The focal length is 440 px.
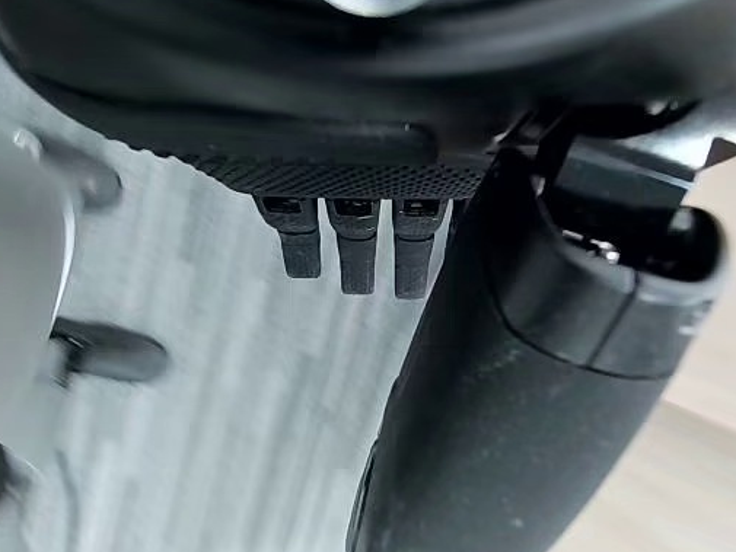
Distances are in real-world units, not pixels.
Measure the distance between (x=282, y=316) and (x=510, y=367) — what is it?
642mm

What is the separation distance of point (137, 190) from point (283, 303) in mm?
250

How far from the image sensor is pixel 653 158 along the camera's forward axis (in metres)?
0.051

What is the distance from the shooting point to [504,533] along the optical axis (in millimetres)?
73

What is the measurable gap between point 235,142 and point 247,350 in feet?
2.106

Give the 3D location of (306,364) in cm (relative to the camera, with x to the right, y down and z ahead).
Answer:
(-9.9, 14.6, 72.9)

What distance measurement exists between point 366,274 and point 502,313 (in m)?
0.121

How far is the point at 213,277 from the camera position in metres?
0.607

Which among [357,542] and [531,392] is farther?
[357,542]

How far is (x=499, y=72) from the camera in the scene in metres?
0.048

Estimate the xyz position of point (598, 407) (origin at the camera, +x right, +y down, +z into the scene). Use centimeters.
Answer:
(3.2, 1.8, 5.9)

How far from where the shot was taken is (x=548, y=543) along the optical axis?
76mm

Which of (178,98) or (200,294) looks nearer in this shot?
(178,98)

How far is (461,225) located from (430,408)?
0.029 meters

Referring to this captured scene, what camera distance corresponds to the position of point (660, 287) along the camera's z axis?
1.98 inches

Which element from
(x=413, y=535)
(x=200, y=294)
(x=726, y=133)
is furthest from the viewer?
(x=200, y=294)

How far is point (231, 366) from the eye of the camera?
2.181 ft

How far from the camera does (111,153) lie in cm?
47.5

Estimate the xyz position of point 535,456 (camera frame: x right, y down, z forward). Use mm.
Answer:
(25, 27, 65)

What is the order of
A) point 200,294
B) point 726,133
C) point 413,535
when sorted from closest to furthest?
point 726,133 < point 413,535 < point 200,294

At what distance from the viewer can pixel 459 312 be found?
0.064 m

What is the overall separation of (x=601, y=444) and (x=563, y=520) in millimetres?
19

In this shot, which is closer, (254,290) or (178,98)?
(178,98)
